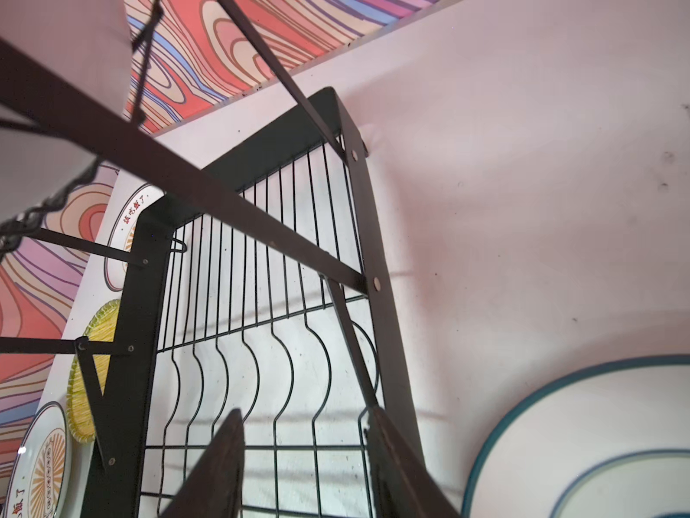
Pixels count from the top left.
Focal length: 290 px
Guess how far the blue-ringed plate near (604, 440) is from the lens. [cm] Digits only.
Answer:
16.5
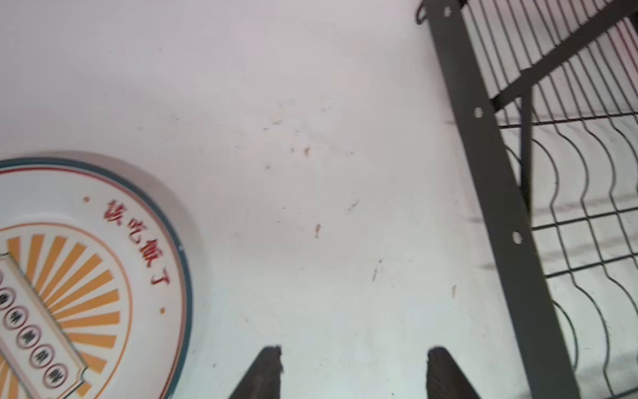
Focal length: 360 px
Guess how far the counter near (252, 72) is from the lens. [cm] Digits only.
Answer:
31.7
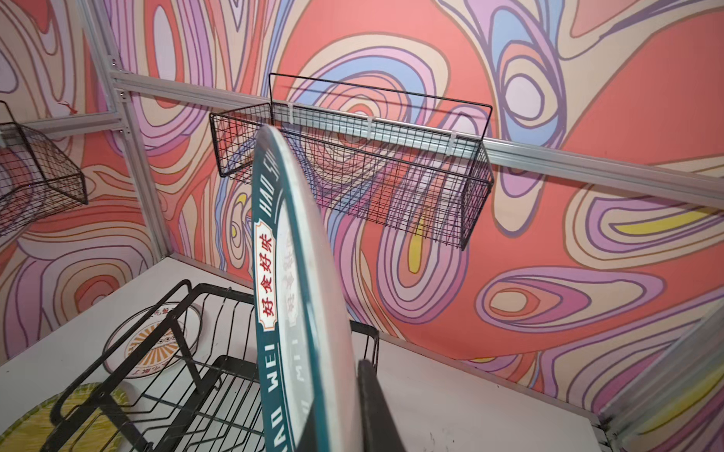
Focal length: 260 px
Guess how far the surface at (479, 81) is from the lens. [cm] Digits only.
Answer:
41.0
